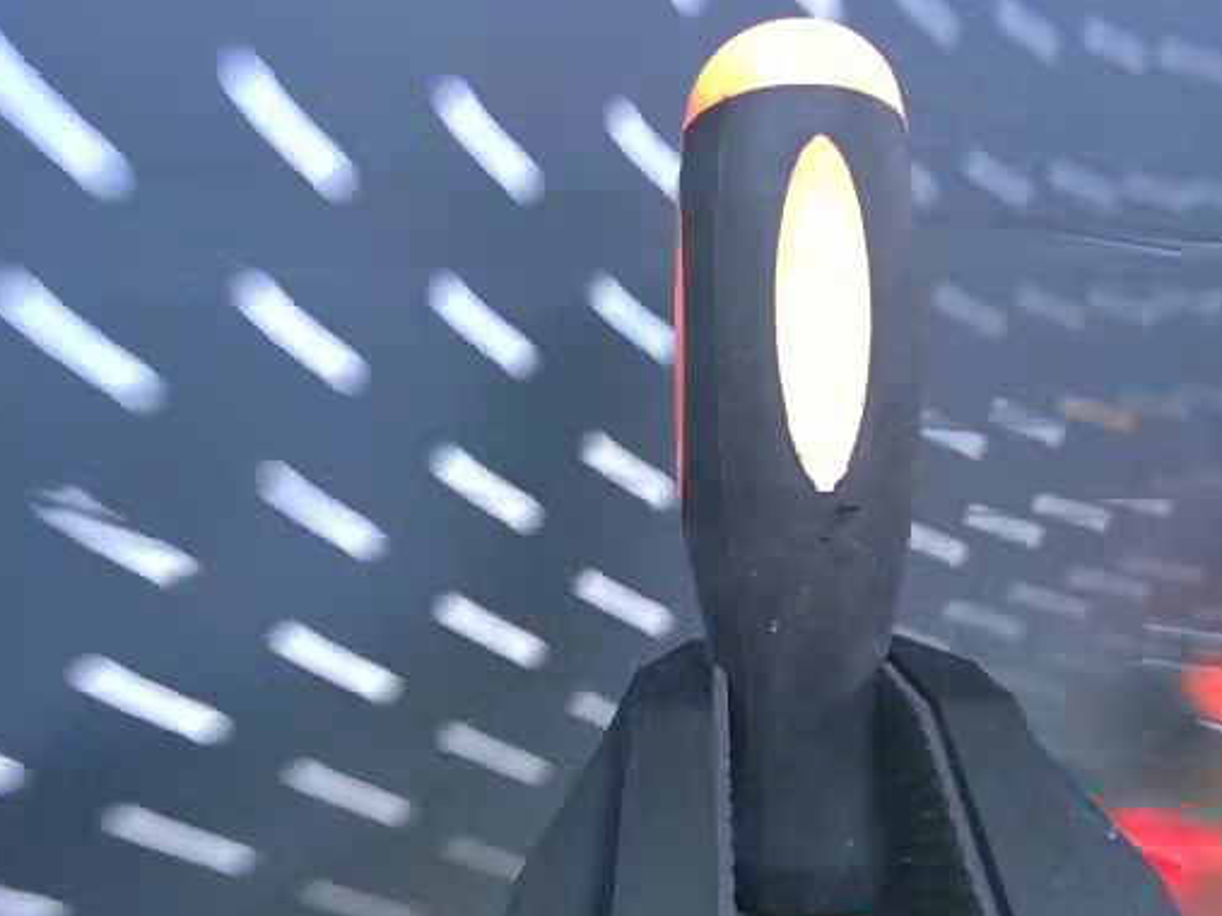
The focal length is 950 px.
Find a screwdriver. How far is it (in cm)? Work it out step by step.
Position in the image: (796, 288)
Edges: (697, 586), (897, 586)
Size in pixels = 897 - 697 = 200 px
Physical size ≈ 1.8 cm
Distance from the camera = focal length × physical size / size in pixels = 950 × 1.8 / 200 = 8.6 cm
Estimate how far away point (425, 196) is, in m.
0.12
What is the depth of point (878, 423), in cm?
8.4
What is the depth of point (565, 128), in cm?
13.1
